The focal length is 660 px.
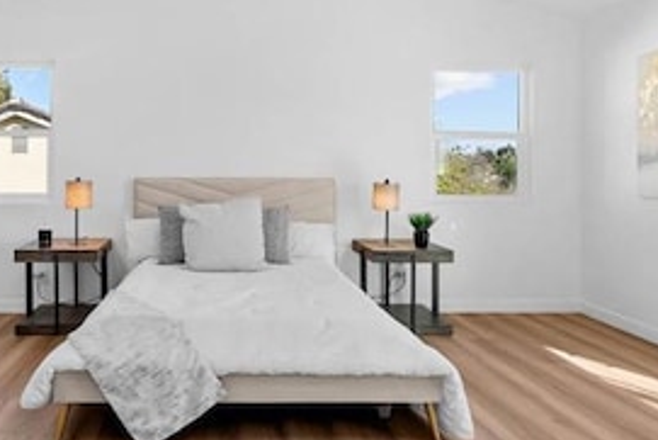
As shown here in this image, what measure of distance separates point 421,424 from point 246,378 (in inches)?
34.1

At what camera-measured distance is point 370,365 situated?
2854 millimetres

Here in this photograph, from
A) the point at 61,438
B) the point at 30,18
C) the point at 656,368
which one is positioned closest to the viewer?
the point at 61,438

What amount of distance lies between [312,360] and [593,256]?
3481 millimetres

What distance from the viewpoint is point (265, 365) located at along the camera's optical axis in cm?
281

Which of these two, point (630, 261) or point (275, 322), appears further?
point (630, 261)

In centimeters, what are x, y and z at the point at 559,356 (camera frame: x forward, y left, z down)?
(439, -138, 83)

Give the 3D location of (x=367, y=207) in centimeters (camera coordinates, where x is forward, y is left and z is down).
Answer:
(543, -28, -11)

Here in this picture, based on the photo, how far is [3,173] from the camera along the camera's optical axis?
5.10 meters

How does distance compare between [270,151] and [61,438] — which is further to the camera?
[270,151]

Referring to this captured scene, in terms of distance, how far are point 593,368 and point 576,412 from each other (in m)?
0.85

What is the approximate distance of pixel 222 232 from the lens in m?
4.41

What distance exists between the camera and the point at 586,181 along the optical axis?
5.66m

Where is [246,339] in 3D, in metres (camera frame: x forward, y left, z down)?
(2.84, 0.37, 0.51)

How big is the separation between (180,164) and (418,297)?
2.22 metres

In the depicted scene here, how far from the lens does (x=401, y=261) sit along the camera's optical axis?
16.2 ft

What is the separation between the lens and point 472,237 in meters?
5.60

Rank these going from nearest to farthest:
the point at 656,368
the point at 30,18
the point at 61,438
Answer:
the point at 61,438, the point at 656,368, the point at 30,18

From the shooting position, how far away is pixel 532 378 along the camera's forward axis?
12.8 ft

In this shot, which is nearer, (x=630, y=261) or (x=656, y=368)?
(x=656, y=368)

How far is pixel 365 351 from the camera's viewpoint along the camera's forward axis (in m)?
2.88

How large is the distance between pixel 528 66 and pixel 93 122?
3.57 metres

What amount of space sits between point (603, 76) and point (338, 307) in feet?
10.9
